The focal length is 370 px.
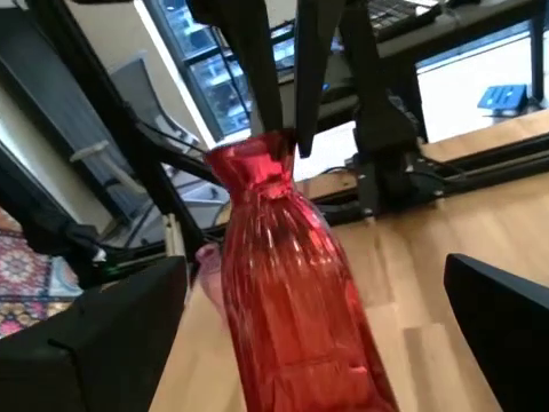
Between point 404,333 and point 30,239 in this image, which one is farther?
point 30,239

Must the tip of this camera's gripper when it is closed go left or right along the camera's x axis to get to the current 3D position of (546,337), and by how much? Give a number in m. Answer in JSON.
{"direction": "right", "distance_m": 0.039}

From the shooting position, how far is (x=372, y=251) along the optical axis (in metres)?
0.533

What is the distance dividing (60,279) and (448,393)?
2.314m

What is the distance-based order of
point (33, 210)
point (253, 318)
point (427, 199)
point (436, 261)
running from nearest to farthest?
point (253, 318) → point (436, 261) → point (427, 199) → point (33, 210)

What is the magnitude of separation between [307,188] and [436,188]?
263 mm

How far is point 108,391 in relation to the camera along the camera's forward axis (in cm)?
6.8

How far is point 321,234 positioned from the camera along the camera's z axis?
12.8 cm

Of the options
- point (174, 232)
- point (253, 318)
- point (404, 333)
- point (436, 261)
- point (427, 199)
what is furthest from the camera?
point (174, 232)

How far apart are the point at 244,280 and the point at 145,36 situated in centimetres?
354.5

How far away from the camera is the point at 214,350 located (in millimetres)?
494

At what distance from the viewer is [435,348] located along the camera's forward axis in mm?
379

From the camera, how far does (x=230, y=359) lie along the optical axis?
470 millimetres

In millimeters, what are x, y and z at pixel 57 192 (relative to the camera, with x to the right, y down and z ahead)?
(-1565, -95, 2698)

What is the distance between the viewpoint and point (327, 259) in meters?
0.124

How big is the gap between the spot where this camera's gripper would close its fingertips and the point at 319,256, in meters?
0.015

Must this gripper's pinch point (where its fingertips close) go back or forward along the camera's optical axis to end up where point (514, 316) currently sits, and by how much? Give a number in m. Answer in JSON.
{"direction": "back", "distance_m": 0.031}

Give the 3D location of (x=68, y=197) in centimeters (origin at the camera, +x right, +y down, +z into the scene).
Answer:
(-152.9, -6.4, 276.9)

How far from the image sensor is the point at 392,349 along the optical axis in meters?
0.396

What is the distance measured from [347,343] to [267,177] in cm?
6.2

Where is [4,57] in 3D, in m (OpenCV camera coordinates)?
(-1.799, -0.985, 2.480)

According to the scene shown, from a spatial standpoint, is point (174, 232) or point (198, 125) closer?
point (174, 232)

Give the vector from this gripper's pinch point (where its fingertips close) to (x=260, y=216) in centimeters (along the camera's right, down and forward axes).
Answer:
(-1.8, -1.4, 1.9)

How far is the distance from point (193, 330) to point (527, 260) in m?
0.443

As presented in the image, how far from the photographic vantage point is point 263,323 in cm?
12.1

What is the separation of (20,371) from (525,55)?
3.587 m

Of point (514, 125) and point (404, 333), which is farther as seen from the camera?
point (514, 125)
